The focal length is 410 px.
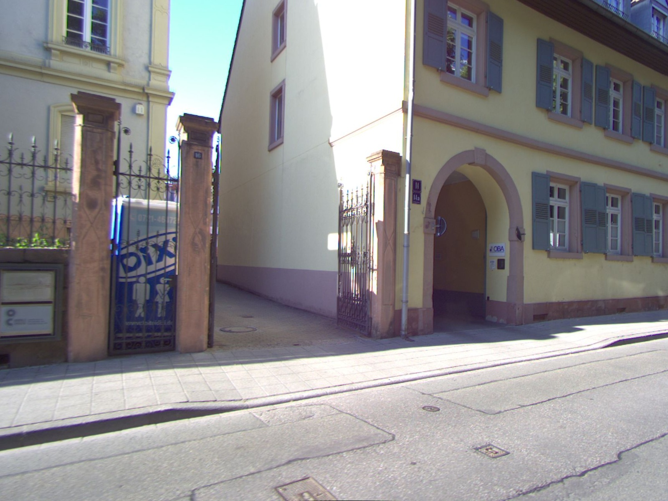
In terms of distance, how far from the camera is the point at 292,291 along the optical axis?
41.4 ft

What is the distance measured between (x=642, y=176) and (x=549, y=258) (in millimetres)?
5527

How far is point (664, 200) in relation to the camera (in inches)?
540

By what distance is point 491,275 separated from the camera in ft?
34.3

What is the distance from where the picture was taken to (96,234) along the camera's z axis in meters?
5.72

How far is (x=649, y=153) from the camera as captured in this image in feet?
43.4

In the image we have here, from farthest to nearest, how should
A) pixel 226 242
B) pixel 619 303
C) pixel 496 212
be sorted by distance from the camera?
pixel 226 242
pixel 619 303
pixel 496 212

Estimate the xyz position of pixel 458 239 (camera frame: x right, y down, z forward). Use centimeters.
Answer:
(385, -31, 1251)

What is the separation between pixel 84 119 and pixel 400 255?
219 inches

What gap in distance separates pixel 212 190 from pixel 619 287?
1216cm

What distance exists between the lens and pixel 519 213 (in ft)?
32.9

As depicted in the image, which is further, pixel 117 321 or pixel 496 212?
pixel 496 212

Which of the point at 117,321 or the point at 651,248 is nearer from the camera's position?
the point at 117,321

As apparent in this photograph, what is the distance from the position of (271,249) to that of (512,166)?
8.10 m

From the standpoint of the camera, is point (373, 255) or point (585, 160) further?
point (585, 160)

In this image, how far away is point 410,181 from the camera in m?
8.23

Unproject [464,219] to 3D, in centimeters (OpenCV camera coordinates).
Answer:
(398, -91, 1231)

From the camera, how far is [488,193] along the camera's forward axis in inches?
410

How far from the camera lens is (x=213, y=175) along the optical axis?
21.9 ft

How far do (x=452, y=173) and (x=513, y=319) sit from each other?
4.68 m

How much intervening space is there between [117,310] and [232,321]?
286 cm

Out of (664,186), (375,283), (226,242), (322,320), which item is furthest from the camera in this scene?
(226,242)

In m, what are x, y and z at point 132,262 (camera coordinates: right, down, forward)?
(-3.07, 0.17, 6.42)
